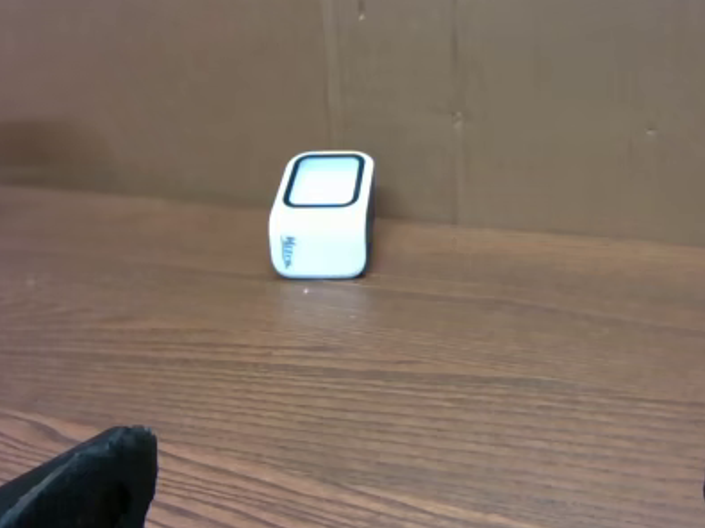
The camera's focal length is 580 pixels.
the small white box at (323, 198) physical width (mm) = 92
the small white box at (323, 198) observed depth (mm) = 547
